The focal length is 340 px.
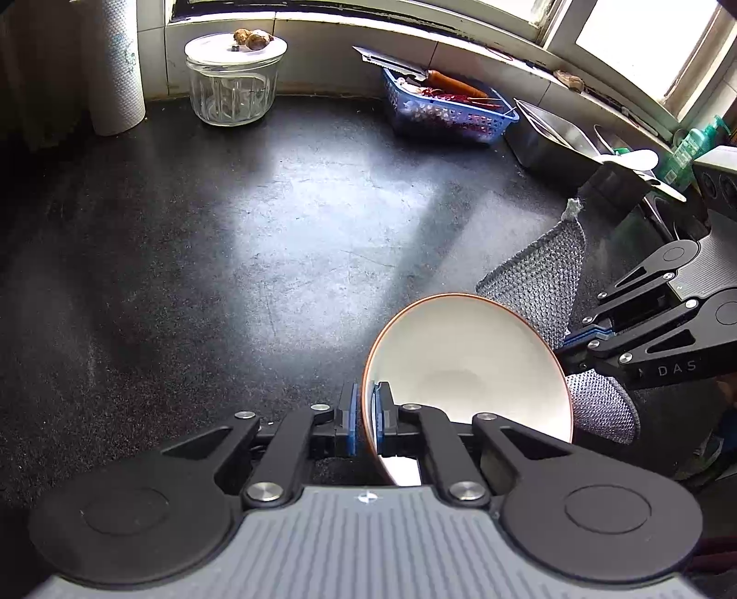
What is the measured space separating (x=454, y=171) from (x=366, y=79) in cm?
17.0

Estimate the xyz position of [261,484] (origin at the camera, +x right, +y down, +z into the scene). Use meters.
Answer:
(-0.021, 0.035, 0.061)

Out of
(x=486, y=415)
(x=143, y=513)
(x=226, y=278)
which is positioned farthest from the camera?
(x=226, y=278)

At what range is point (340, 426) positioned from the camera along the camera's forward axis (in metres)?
0.106

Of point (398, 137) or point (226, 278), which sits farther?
point (398, 137)

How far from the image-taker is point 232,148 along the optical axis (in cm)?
28.4

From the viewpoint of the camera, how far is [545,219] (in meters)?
0.341

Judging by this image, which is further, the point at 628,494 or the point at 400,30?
the point at 400,30

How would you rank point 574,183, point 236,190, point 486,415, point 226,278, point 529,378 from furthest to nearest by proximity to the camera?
point 574,183 > point 236,190 > point 226,278 > point 529,378 > point 486,415

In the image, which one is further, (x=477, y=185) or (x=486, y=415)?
(x=477, y=185)

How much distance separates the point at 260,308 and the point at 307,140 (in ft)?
0.638

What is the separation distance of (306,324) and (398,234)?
10.9 centimetres

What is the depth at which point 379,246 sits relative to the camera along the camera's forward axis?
10.26 inches

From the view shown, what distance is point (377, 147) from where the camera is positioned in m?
0.329

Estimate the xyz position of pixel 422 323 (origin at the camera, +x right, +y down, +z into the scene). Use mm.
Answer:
(27, 7, 166)

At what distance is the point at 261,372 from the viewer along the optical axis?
7.58 inches

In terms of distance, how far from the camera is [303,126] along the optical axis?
32.4cm

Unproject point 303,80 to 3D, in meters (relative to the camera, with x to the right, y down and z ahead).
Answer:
(-0.076, -0.276, 0.348)

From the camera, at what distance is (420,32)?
1.085 ft

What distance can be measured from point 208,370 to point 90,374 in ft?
0.272

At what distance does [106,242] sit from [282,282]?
5.82 inches

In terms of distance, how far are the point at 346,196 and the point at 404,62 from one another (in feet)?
0.731

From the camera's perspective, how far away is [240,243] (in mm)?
233
